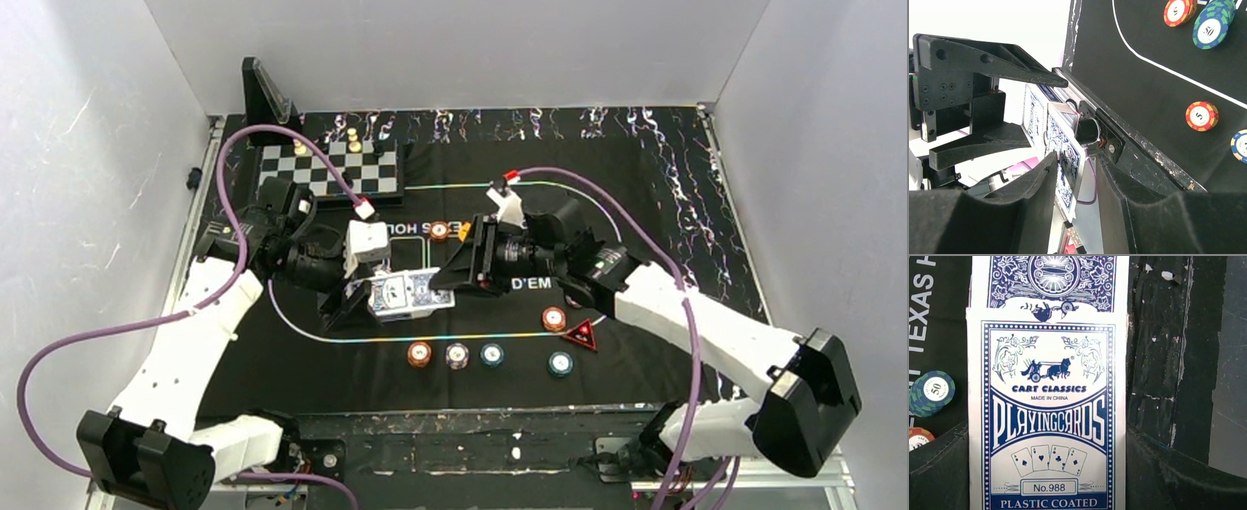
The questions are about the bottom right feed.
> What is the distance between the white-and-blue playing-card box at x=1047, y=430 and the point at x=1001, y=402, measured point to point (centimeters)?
~2 cm
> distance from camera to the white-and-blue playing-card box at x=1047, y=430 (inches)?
~4 in
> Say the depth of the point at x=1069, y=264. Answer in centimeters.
~12 cm
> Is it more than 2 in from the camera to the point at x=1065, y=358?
yes
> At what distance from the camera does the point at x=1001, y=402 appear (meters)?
~0.11 m
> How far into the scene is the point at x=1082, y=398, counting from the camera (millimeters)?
~114 mm
